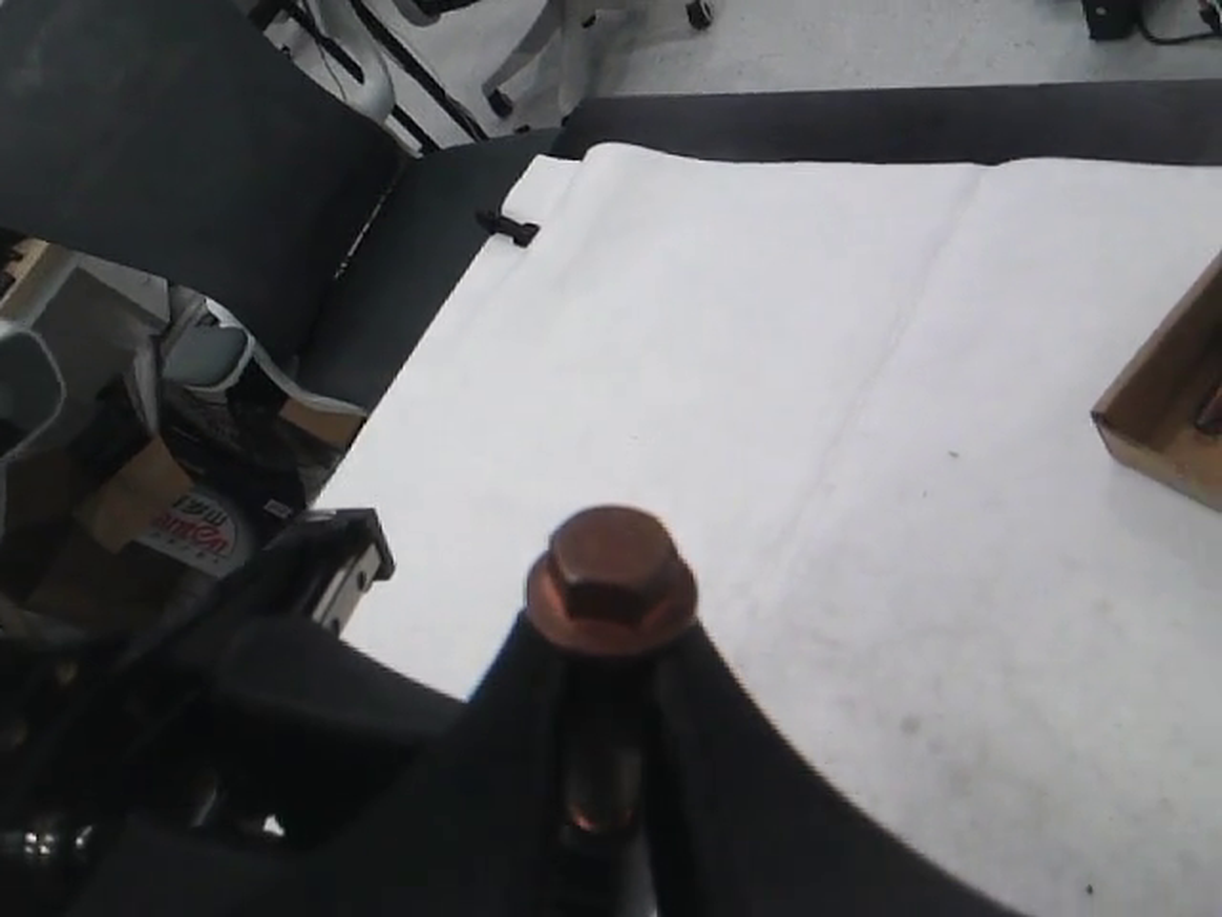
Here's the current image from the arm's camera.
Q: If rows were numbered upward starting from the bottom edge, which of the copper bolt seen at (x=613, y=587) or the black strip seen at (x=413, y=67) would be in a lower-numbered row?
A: the copper bolt
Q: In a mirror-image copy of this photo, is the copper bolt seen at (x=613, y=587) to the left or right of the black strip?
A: left
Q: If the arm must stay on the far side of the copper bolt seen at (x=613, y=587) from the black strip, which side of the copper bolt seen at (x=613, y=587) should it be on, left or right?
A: right
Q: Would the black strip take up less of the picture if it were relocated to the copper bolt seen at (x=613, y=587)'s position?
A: no
